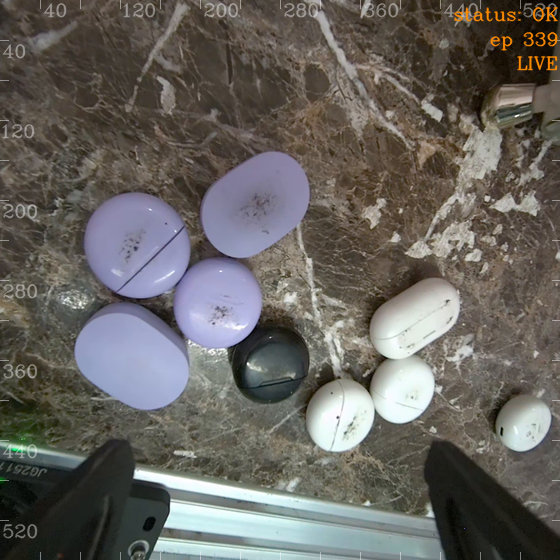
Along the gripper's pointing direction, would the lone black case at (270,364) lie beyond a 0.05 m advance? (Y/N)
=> Y
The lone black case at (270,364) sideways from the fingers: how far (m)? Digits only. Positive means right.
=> -0.005
